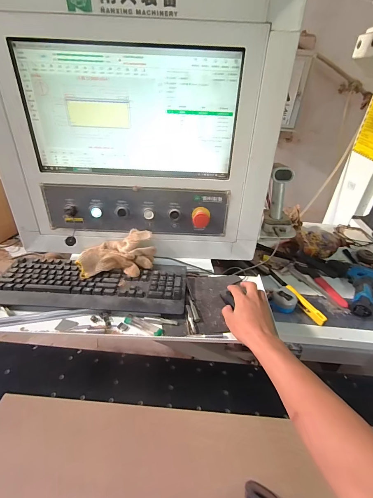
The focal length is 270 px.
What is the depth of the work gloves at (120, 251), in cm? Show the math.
Edge pixels: (80, 277), (153, 246)
True size ≈ 20.0 cm
Apparent size = √((153 - 80)² + (277 - 246)²) = 79 px
Depth = focal length × true size / apparent size = 270 × 20.0 / 79 = 68.4 cm
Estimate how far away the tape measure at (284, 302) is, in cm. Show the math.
Edge pixels: (268, 300), (297, 300)
True size ≈ 8.3 cm
Apparent size = 297 - 268 = 29 px
Depth = focal length × true size / apparent size = 270 × 8.3 / 29 = 77.3 cm
